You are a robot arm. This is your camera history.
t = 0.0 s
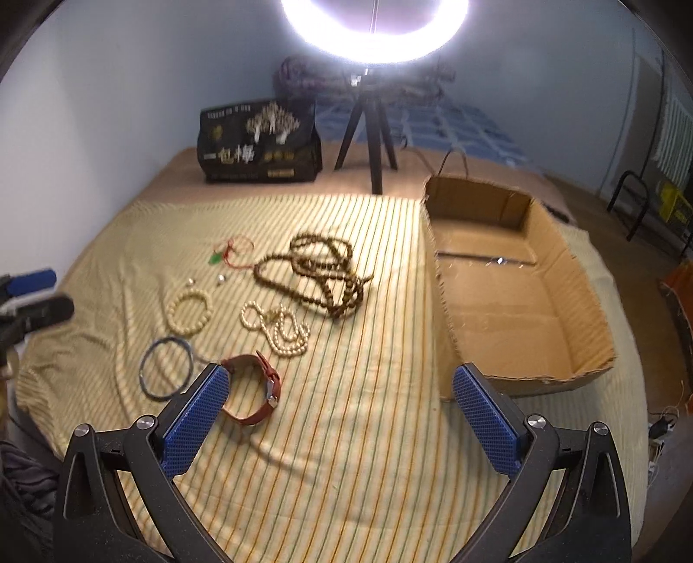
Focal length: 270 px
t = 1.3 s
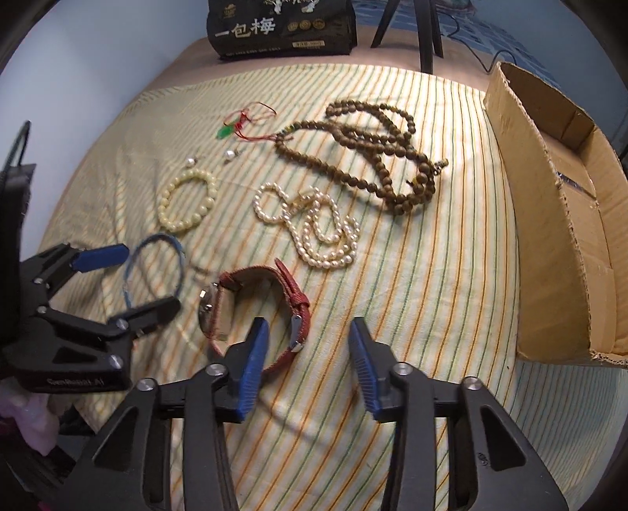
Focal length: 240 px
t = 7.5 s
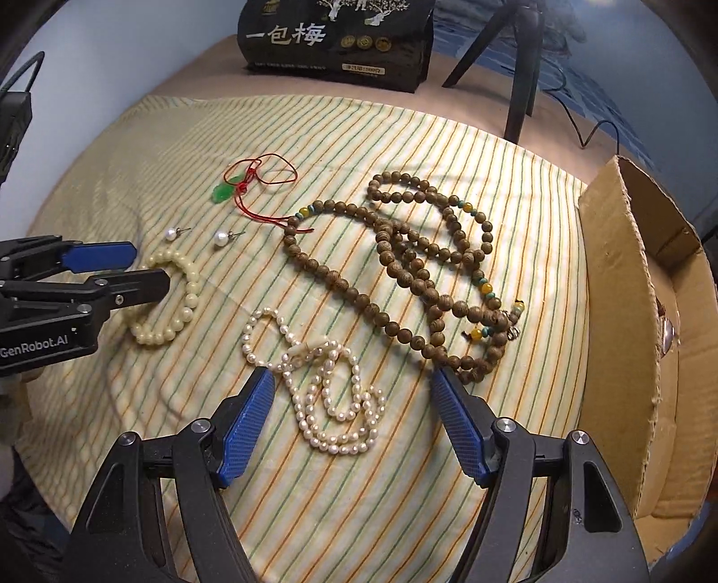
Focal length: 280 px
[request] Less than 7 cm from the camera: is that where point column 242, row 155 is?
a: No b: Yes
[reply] a: No
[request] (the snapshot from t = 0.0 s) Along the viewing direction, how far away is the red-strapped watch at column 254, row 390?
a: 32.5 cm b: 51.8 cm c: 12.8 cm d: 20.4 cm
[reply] d: 20.4 cm
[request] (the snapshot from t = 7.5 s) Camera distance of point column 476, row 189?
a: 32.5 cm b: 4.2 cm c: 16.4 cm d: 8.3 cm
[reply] c: 16.4 cm
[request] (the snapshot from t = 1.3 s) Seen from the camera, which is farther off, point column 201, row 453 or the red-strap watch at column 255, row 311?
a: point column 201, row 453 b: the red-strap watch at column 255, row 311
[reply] b: the red-strap watch at column 255, row 311
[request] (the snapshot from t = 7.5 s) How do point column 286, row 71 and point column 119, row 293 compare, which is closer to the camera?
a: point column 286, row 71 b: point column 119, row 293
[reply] b: point column 119, row 293
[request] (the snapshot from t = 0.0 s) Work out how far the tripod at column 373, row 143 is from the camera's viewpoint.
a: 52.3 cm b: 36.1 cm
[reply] b: 36.1 cm
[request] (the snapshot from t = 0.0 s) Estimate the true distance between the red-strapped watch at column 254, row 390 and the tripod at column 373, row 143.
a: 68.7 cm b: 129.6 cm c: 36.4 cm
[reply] c: 36.4 cm
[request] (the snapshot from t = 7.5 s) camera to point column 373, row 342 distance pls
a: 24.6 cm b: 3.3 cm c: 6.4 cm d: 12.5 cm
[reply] d: 12.5 cm
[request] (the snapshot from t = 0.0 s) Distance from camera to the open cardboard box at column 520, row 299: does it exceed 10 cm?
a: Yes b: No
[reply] a: Yes
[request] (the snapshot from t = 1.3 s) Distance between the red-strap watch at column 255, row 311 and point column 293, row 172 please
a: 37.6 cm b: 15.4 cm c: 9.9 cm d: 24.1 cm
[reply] c: 9.9 cm
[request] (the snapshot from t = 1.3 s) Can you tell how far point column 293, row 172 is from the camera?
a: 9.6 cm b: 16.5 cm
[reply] b: 16.5 cm
